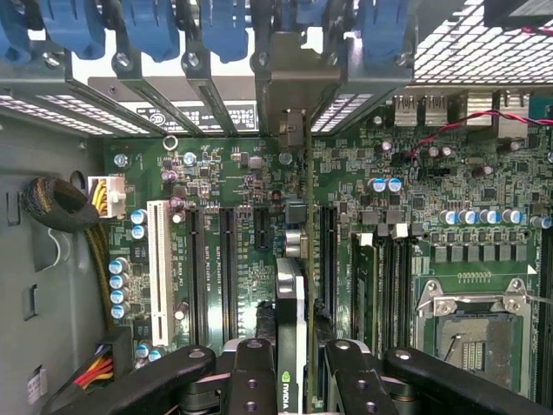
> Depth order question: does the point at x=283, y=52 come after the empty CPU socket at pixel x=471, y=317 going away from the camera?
no
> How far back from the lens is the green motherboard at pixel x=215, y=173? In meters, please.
0.210m
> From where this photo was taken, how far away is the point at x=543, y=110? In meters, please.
0.210m
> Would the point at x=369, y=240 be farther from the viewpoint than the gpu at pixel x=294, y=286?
yes
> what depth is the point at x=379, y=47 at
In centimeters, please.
9.4cm
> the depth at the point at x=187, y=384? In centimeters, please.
9.1cm
